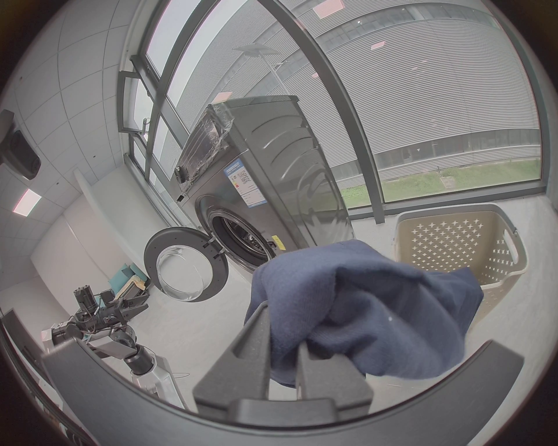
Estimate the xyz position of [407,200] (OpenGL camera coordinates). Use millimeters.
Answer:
(848, 147, -812)

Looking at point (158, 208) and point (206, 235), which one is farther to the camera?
point (158, 208)

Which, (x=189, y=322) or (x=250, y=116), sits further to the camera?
(x=189, y=322)

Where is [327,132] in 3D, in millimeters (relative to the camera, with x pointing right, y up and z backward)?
(300, 555, -821)

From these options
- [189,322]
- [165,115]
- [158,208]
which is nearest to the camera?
[189,322]

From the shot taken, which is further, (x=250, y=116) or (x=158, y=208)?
(x=158, y=208)

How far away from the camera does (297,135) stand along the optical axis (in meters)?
0.43

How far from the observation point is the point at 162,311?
1.39 m

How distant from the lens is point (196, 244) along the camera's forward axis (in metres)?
0.66

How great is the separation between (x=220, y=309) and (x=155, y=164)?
112.81 inches

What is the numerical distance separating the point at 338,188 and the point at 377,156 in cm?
47.7

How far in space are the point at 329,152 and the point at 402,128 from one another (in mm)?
471

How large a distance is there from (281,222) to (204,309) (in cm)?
121.7

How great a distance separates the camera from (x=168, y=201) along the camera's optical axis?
3.25m

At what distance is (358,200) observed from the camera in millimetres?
1027

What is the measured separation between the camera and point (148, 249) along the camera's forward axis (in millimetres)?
595

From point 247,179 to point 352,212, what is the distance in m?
0.98

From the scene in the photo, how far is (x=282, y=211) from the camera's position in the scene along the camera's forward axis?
342 mm

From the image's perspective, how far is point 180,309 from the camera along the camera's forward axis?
4.122 feet

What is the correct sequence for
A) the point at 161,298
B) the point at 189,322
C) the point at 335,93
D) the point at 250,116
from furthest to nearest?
the point at 161,298
the point at 189,322
the point at 335,93
the point at 250,116

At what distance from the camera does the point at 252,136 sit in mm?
299

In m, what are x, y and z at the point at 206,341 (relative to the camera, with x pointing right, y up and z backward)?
(-0.492, -0.802, -0.791)

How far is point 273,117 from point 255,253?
0.58 metres
